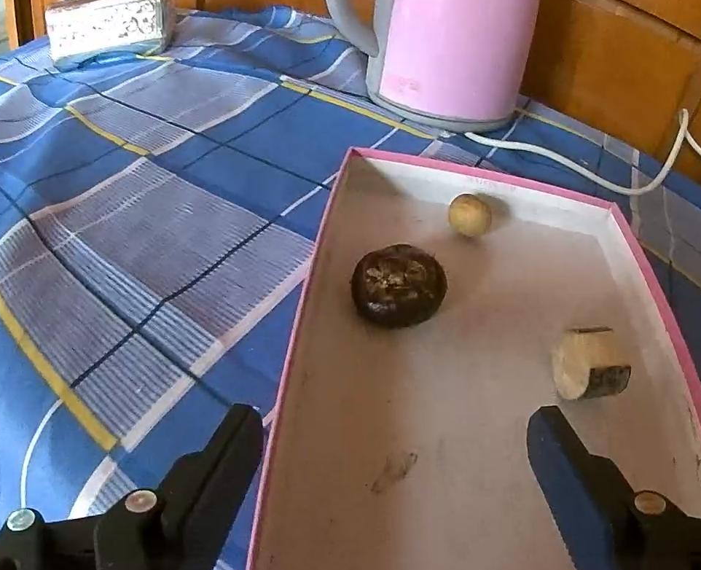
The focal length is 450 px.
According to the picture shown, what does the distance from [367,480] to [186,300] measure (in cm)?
12.3

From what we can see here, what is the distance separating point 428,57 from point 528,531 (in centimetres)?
33.9

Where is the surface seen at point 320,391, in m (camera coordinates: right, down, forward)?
(-0.013, 0.044, 0.183)

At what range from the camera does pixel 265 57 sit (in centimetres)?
47.5

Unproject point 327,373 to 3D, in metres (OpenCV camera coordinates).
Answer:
(-0.010, 0.038, 0.190)

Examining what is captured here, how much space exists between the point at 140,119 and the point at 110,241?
0.18 m

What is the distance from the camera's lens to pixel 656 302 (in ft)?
0.68

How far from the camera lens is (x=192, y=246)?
0.799 feet

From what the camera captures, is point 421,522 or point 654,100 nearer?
point 421,522

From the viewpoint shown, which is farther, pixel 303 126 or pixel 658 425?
pixel 303 126

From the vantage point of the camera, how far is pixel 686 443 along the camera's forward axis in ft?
0.52

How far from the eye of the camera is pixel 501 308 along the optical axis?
0.743 ft

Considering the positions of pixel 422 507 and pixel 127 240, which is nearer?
pixel 422 507

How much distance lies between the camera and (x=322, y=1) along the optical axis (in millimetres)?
562

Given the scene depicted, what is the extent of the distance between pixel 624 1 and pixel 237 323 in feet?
1.68

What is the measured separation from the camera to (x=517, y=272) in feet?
0.81

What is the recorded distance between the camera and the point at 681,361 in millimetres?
178

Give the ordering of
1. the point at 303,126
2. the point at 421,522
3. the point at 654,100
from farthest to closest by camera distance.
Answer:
the point at 654,100 → the point at 303,126 → the point at 421,522

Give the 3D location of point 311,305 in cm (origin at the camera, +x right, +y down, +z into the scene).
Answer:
(-1.7, 0.9, 19.5)

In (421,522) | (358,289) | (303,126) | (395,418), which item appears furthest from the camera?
(303,126)

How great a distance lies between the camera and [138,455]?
15.4 centimetres

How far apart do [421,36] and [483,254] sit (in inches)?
7.77

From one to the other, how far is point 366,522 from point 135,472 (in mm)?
91
